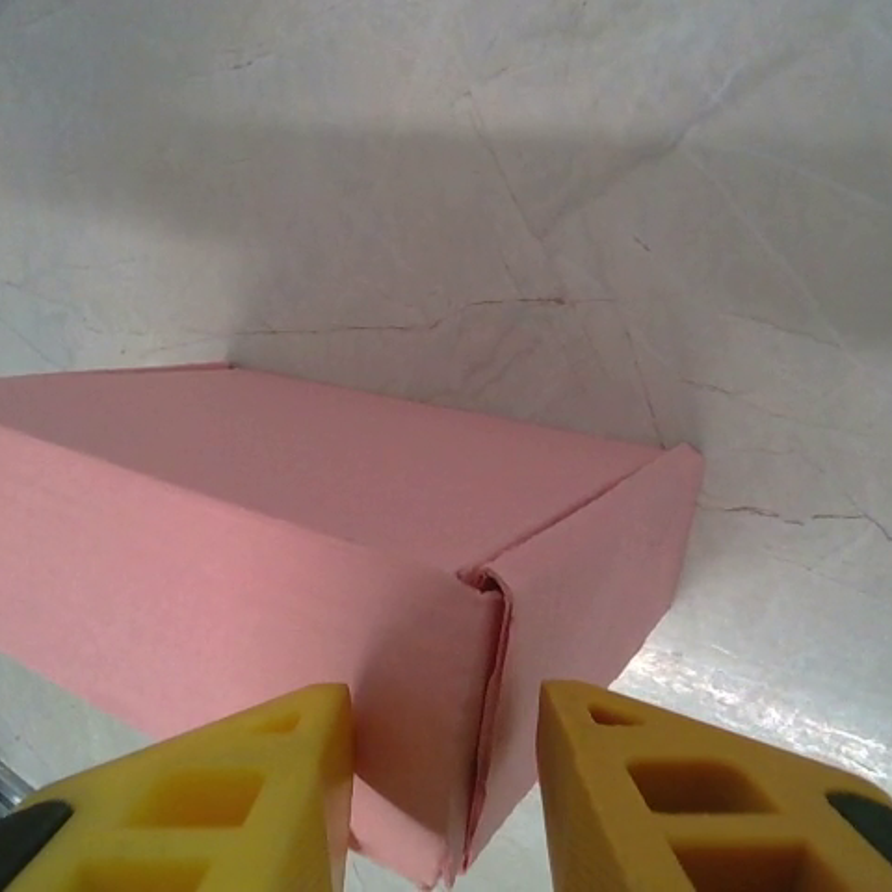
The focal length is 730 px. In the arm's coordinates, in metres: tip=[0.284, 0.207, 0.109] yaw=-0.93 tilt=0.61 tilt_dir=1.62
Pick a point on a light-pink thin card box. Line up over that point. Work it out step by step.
Light-pink thin card box: at (192, 543)
Going straight down, the gripper lands at: (445, 723)
Error right in the image: about -0.041 m
Error up in the image: about 0.019 m
Image right, in the arm's axes = (cos(yaw), sin(yaw)) = (cos(-0.93), sin(-0.93)) = (0.598, -0.802)
Image up, in the arm's axes = (-sin(yaw), cos(yaw)) = (0.802, 0.598)
Move = error right * image right + error up * image up = -0.041 * (0.598, -0.802) + 0.019 * (0.802, 0.598) = (-0.009, 0.044) m
New position = tip + move = (0.284, 0.207) + (-0.009, 0.044) = (0.275, 0.251) m
Length of the move = sqrt((-0.009)^2 + 0.044^2) = 0.045 m
Lined up already (within 0.02 m)? 0.045 >= 0.02, so no
